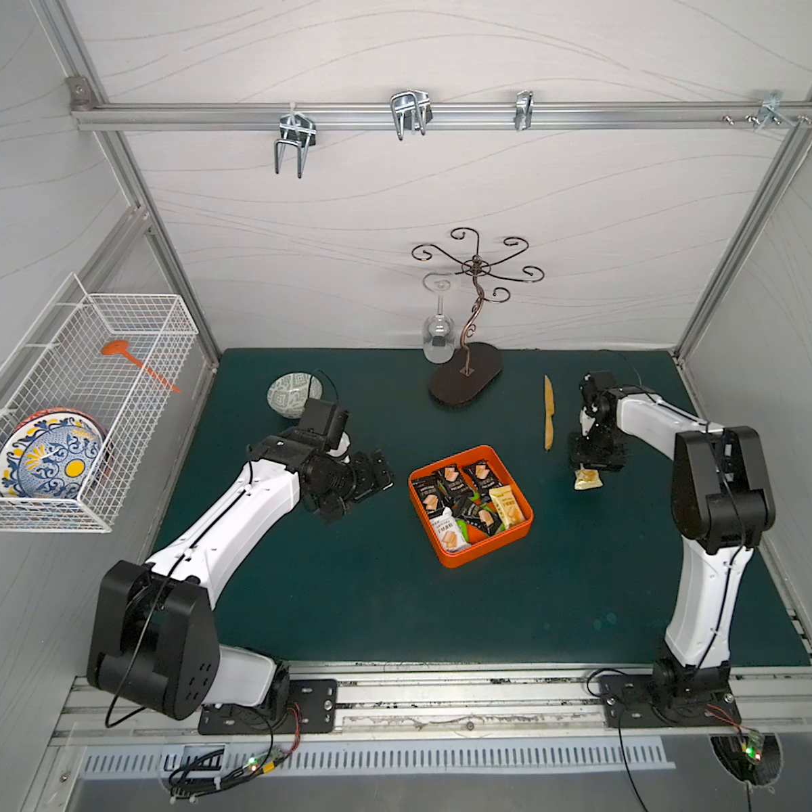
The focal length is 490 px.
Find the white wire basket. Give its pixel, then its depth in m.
(57, 438), 0.634 m
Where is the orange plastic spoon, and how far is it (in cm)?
(115, 348), 79.2 cm
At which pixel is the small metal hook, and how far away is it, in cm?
(522, 118), 79.4 cm
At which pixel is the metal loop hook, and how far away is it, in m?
(413, 107), 0.784 m
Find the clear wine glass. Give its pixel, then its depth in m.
(437, 336), 0.994 m
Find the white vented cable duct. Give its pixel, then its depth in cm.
(129, 760), 71.0 cm
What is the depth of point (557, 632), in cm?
82.6
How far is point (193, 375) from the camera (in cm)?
121.9
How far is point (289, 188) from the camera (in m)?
0.949
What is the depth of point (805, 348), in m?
0.877
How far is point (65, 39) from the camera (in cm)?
73.7
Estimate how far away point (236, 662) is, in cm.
55.8
